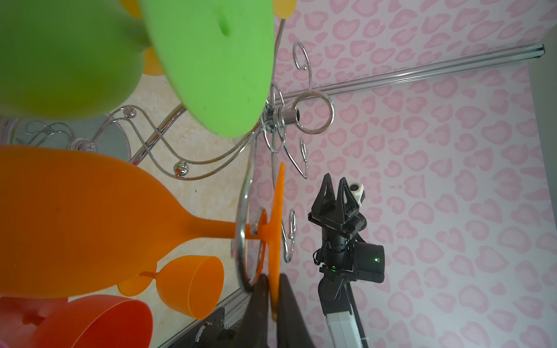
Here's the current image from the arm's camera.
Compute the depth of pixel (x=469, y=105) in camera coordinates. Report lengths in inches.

25.5in

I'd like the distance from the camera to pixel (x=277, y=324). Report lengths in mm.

69mm

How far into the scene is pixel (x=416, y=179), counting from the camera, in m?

0.677m

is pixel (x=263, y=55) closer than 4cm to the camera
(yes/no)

no

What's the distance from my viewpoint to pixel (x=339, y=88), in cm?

78.3cm

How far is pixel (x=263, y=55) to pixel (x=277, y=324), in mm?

106mm

